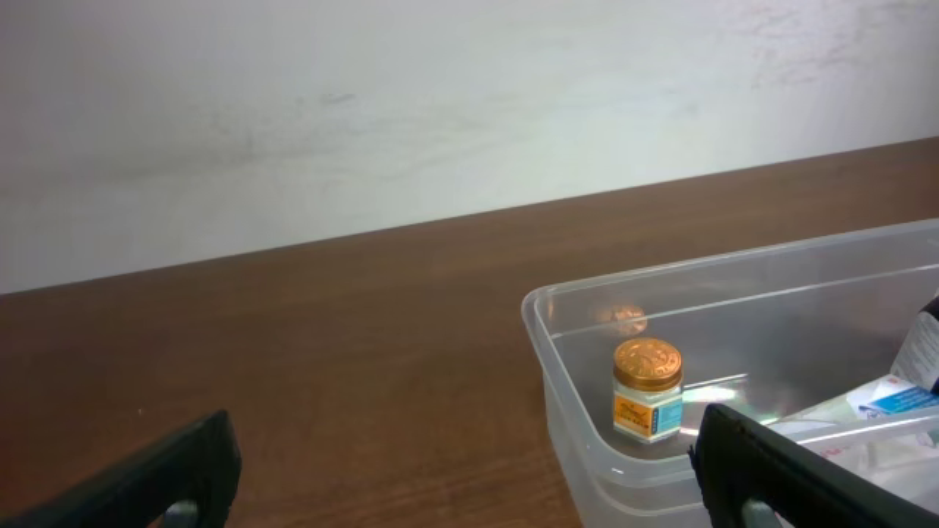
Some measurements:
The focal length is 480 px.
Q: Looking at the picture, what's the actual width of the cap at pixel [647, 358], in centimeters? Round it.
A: I'd estimate 4 centimeters.
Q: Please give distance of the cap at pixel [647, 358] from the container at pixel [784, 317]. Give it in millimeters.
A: I get 111 millimeters.
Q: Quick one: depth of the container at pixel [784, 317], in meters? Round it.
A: 0.32 meters from the camera.
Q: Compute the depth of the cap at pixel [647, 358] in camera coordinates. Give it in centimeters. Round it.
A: I'd estimate 28 centimeters.
